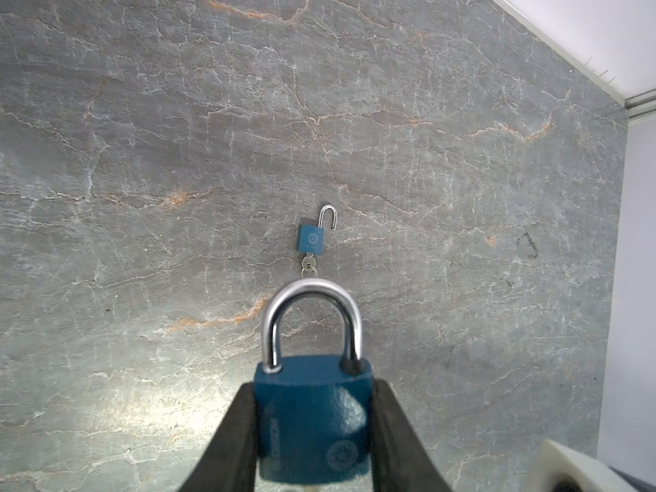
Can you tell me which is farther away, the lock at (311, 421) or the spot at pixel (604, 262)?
The spot at pixel (604, 262).
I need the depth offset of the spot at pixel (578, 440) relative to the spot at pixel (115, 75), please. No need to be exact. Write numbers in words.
Twenty-six centimetres.
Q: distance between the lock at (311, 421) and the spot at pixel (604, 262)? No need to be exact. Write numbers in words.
Sixty-four centimetres.
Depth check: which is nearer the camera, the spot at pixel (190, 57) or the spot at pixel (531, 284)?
The spot at pixel (190, 57).
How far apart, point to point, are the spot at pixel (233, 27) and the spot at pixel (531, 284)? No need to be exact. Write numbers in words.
Forty-eight centimetres.
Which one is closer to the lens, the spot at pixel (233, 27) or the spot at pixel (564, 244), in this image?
The spot at pixel (233, 27).
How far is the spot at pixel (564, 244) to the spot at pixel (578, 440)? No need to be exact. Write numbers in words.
Twenty-nine centimetres.
